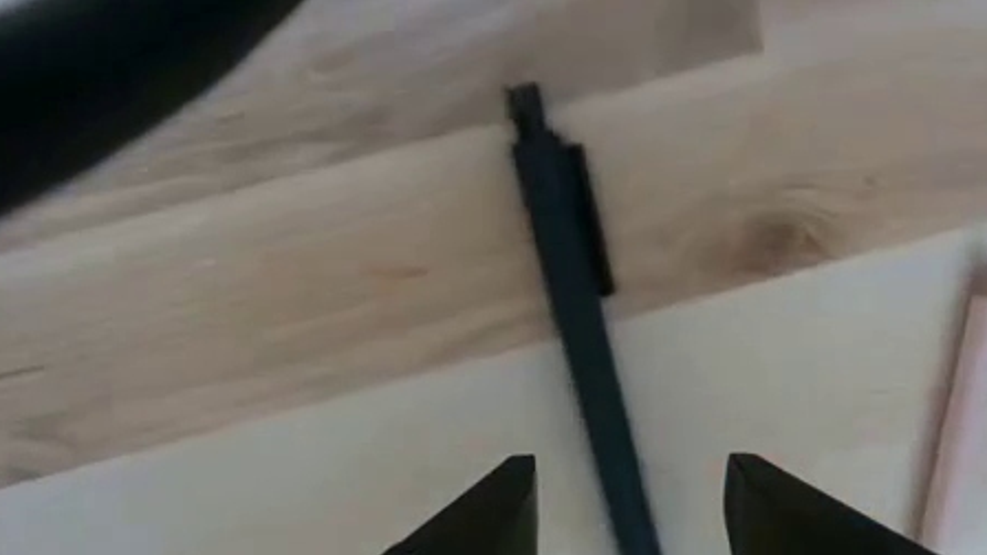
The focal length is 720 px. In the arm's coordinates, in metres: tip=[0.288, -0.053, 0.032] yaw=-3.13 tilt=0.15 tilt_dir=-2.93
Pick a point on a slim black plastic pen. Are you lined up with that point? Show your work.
Slim black plastic pen: pixel (593, 379)
Where the gripper would land: (594, 392)
Offset right in the image ~ -0.001 m
Offset up in the image ~ 0.003 m
Image right, in the arm's axes = (cos(yaw), sin(yaw)) = (cos(-3.13), sin(-3.13)) = (-1.000, -0.012)
Image up, in the arm's axes = (-sin(yaw), cos(yaw)) = (0.012, -1.000)
Move = offset right * image right + offset up * image up = -0.001 * (-1.000, -0.012) + 0.003 * (0.012, -1.000) = (0.001, -0.003) m
Goal = tip + move = (0.288, -0.053) + (0.001, -0.003) = (0.289, -0.056) m
Length of the move = sqrt(0.001**2 + (-0.003)**2) = 0.003 m
Lined up (within 0.02 m)? 0.003 < 0.02, so yes
